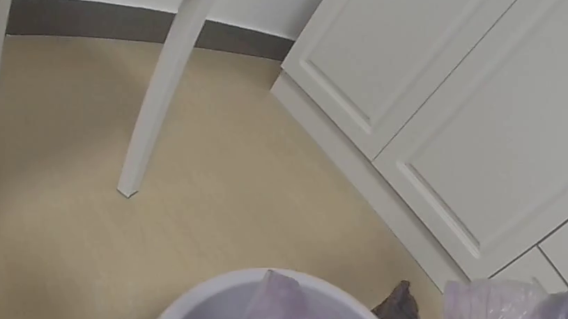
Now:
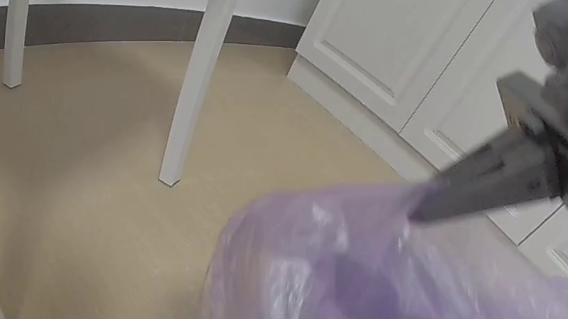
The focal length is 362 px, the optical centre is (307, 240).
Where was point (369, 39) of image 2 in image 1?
[354, 64]
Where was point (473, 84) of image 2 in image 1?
[450, 121]
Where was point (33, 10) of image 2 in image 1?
[16, 2]
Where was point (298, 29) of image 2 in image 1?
[287, 43]
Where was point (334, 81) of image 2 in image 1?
[314, 101]
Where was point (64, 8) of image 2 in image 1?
[49, 1]
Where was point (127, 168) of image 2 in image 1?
[88, 175]
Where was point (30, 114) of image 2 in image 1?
[2, 108]
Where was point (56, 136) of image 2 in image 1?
[23, 134]
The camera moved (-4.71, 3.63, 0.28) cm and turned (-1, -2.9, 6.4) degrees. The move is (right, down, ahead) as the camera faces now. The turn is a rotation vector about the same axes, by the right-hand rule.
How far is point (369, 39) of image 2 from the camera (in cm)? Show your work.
Match in image 1: (354, 64)
Lens distortion: too large to triangulate
Depth by eye ≈ 83.0 cm
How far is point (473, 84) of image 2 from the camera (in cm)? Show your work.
Match in image 1: (450, 121)
Lens distortion: too large to triangulate
Depth by eye ≈ 72.6 cm
